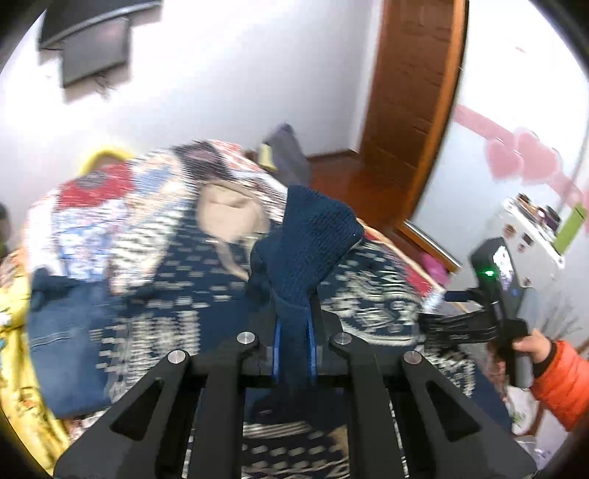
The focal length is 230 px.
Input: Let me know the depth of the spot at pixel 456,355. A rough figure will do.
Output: Approx. 22 centimeters.
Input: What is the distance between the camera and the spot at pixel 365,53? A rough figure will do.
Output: Approx. 146 centimeters.
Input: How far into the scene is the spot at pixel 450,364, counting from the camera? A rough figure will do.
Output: Approx. 22 centimeters.
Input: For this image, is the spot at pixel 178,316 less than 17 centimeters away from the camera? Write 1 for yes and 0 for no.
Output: 0
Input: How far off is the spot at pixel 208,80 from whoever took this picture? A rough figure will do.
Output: Approx. 101 centimeters.
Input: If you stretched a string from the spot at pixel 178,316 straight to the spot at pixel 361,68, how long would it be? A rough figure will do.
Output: Approx. 221 centimeters.
